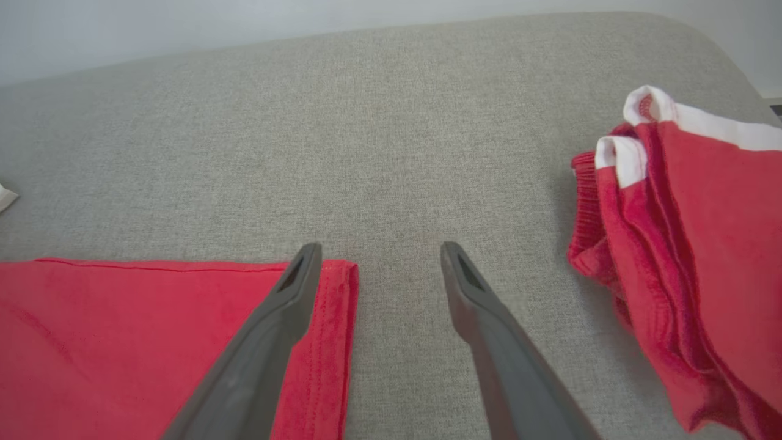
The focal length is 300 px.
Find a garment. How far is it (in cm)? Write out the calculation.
Position in the image: (677, 242)
Opposite edges: (675, 102), (675, 414)
Size in the image = 414 - 102 = 312 px
True size ≈ 13.4 cm
Distance = focal length · true size / size in the image = 300 · 13.4 / 312 = 12.9 cm
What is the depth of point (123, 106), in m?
0.24
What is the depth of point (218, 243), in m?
0.18
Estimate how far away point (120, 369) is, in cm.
15.2
